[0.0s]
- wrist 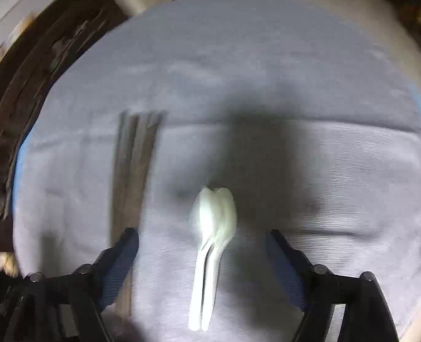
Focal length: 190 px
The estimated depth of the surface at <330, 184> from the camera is 15.2 centimetres.
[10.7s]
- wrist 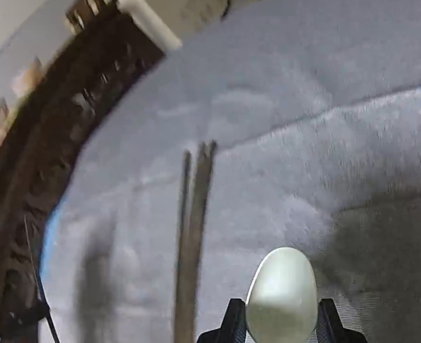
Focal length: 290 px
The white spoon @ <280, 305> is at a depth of 10.1 centimetres.
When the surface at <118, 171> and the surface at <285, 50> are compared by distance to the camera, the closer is the surface at <285, 50>.
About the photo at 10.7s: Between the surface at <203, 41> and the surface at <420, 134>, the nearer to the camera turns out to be the surface at <420, 134>.
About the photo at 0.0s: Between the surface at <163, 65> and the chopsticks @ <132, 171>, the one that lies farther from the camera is the surface at <163, 65>.
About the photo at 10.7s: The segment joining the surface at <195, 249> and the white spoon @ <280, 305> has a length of 19.4 centimetres.
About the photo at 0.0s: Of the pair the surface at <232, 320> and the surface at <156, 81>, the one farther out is the surface at <156, 81>.
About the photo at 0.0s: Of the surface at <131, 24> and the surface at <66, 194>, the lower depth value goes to the surface at <66, 194>.
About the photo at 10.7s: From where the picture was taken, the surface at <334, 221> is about 21.3 centimetres away.
